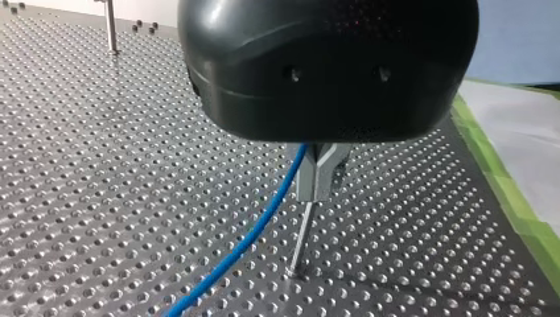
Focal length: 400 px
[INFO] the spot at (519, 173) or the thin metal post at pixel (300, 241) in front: thin metal post at pixel (300, 241)
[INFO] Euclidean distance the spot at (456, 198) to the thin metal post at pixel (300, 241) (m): 0.244
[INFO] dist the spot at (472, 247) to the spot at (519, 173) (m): 0.203
